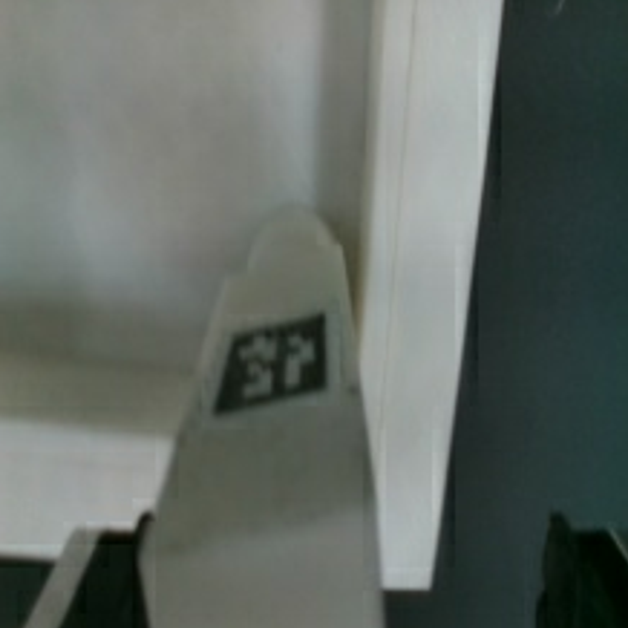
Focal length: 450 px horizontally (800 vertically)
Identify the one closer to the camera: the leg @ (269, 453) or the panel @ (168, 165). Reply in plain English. the leg
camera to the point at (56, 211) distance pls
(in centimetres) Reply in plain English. About 14.2 cm.
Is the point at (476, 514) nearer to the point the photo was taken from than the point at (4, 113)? No
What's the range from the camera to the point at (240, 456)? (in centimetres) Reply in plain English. The depth is 7.1 cm.
